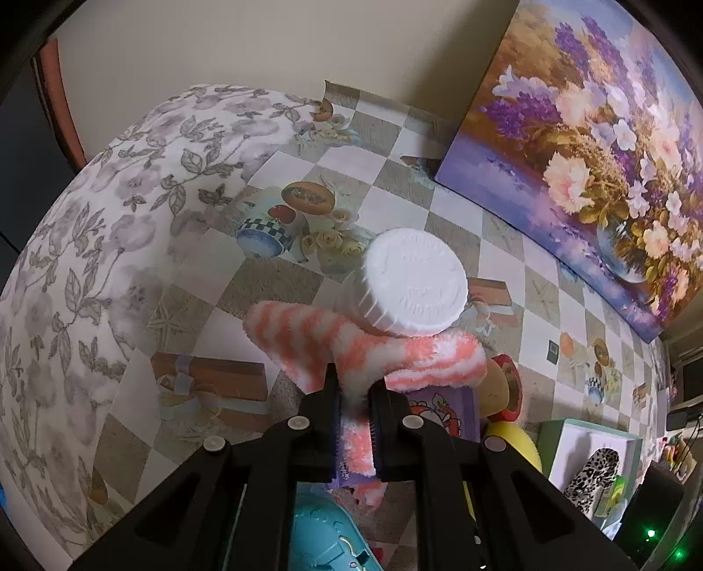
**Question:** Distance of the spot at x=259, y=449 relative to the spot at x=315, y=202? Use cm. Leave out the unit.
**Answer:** 22.9

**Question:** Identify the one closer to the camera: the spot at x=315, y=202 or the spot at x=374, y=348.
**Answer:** spot at x=374, y=348

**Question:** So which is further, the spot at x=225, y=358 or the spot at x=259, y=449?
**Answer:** spot at x=225, y=358

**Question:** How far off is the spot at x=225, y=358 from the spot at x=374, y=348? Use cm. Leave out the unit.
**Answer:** 12.7

